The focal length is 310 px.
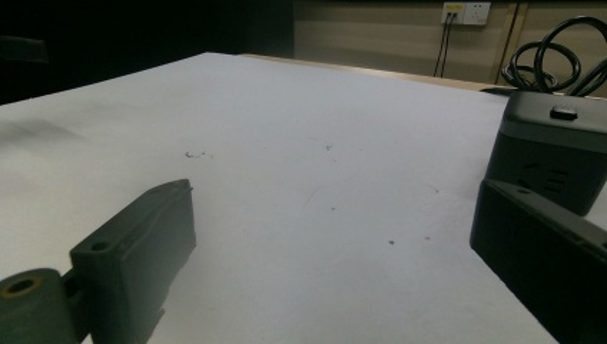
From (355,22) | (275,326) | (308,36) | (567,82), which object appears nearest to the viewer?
(275,326)

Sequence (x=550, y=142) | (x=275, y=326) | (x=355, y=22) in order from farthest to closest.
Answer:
(x=355, y=22), (x=550, y=142), (x=275, y=326)

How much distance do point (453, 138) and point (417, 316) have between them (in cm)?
19.0

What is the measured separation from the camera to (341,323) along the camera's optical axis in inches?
5.69

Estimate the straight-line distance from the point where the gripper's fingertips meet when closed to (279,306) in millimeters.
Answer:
76

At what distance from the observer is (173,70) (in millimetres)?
559

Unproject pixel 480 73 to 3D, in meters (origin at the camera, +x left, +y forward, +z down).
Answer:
(-0.739, 1.289, -0.408)

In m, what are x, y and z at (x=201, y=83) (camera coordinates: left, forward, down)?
(0.158, 0.482, -0.136)

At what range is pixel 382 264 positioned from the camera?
0.171m

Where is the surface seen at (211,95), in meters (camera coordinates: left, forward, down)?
(0.129, 0.436, -0.107)

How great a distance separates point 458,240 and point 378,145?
12.1 centimetres

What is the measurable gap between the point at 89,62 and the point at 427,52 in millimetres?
1245

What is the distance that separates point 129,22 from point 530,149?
0.934 metres

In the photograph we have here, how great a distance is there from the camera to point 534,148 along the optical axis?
185mm

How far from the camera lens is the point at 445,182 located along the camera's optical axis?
230 millimetres

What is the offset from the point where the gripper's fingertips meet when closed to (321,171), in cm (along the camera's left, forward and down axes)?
(-0.6, 14.2, -0.7)

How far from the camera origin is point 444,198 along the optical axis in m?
0.215

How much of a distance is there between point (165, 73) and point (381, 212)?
0.496m

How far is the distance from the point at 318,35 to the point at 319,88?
1296mm

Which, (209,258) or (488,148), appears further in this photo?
(488,148)

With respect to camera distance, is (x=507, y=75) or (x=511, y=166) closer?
(x=511, y=166)

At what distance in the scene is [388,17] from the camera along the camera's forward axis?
1.373 metres

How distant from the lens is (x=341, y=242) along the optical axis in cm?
18.7

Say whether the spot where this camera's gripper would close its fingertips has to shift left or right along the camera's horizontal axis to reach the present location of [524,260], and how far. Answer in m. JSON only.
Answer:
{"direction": "right", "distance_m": 0.037}

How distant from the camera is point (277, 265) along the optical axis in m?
0.175

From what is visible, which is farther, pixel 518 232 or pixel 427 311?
pixel 427 311

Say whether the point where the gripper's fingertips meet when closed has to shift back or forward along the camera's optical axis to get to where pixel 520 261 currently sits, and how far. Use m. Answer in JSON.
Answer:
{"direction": "back", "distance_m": 0.047}
